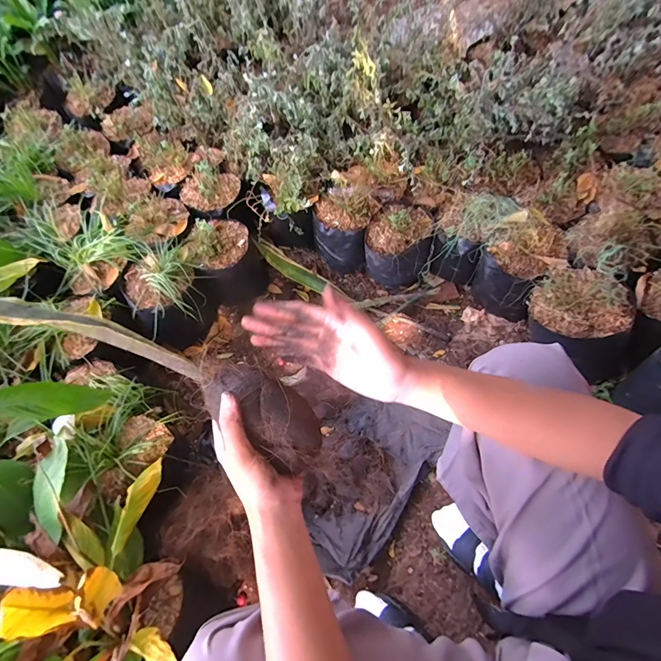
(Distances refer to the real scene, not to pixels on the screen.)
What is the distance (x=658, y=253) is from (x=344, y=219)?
589mm

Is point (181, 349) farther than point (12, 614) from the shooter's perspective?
Yes

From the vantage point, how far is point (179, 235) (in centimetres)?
80.6

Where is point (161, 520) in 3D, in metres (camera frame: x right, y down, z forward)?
(-0.291, 0.326, 0.629)

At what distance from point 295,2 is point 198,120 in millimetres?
474

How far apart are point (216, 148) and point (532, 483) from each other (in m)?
1.014

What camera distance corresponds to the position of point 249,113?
31.11 inches

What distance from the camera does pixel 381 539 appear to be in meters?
0.643

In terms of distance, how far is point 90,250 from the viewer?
0.788 meters

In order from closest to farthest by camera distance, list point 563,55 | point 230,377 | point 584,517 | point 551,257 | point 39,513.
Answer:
1. point 230,377
2. point 584,517
3. point 39,513
4. point 551,257
5. point 563,55

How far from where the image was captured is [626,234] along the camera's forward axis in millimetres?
652

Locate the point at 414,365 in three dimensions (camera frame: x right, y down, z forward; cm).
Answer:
(7.0, 2.9, 30.5)

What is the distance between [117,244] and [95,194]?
19.4 centimetres

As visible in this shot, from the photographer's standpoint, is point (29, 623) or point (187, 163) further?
point (187, 163)

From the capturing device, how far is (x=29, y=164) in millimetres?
934

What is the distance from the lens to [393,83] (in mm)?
875

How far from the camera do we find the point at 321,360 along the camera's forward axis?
34.7cm

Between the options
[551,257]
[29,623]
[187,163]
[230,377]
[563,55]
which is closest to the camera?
[230,377]

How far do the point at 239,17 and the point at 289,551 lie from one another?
130.1 centimetres

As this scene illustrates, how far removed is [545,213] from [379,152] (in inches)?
14.80

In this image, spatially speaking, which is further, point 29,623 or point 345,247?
point 345,247

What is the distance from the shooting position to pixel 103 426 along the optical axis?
2.041 feet

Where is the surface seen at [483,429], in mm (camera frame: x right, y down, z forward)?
(139, 90, 331)
